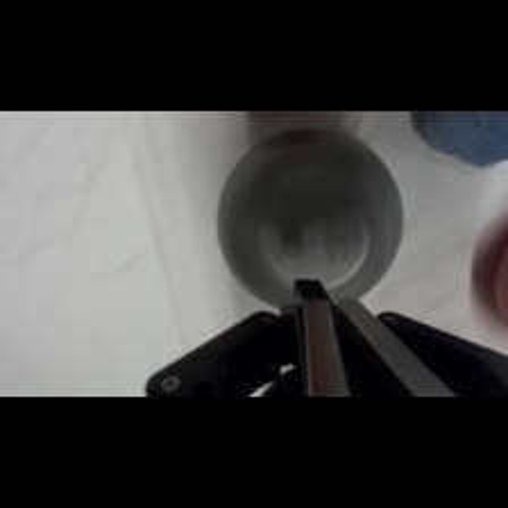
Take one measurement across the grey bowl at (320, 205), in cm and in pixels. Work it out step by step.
Actual size ≈ 15.5 cm
Edge pixels: (217, 224), (403, 207)
Size in the image = √((403 − 217)² + (224 − 207)²) = 187 px
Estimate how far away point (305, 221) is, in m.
0.205
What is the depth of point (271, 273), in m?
0.219
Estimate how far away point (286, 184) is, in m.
0.203
